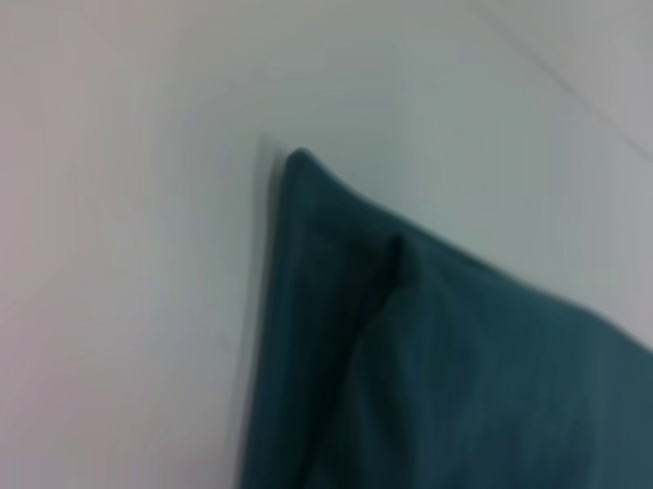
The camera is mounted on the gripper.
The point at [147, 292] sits 17.9 cm from the camera.
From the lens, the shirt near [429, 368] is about 20.8 cm away.
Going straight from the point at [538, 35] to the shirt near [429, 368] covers 30.3 cm.
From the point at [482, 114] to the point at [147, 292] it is 22.9 cm.
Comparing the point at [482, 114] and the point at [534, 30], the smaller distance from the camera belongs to the point at [482, 114].
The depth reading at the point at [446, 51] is 33.3 cm.
